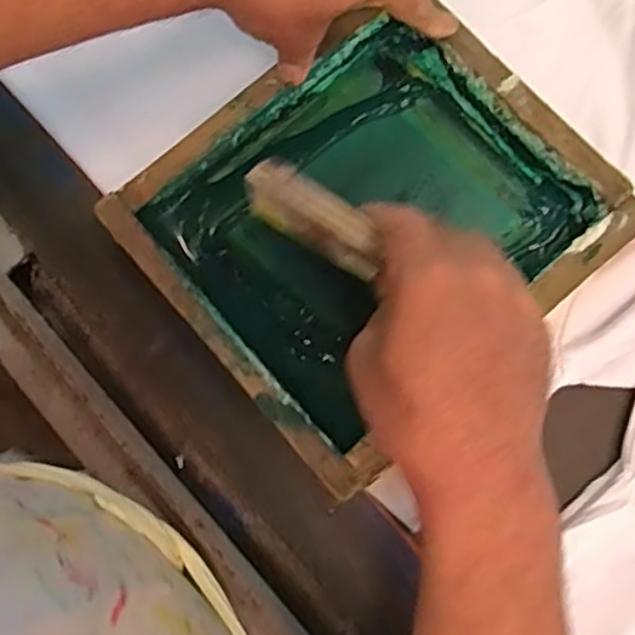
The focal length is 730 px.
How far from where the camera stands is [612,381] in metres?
0.470

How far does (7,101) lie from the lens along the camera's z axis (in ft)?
1.678

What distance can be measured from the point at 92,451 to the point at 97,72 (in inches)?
10.13

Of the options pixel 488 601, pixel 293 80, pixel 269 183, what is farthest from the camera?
pixel 293 80

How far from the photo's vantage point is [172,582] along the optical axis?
42.1cm

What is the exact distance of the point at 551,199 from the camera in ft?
1.598

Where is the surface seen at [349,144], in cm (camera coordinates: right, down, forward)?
(2.3, -12.2, 50.3)

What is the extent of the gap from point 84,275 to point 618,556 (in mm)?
388

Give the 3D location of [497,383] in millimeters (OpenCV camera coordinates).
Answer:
(77, 28, 315)

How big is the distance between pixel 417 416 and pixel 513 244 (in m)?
0.216

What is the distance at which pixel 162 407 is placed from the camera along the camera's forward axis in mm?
509

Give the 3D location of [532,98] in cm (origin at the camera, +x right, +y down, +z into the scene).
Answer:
(13.9, -14.2, 46.2)

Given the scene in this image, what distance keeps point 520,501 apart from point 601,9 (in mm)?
369

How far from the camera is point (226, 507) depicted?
1.664 ft

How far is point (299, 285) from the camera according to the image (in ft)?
1.607

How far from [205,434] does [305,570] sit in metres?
0.110

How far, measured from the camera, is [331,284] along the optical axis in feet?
1.635

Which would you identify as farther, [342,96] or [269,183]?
[342,96]

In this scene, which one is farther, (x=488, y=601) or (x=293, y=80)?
(x=293, y=80)

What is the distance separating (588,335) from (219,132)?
0.274 m

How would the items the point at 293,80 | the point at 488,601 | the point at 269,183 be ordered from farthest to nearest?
the point at 293,80 > the point at 269,183 > the point at 488,601

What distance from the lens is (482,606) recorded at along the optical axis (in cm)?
29.6

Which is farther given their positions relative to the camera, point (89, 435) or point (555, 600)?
point (89, 435)
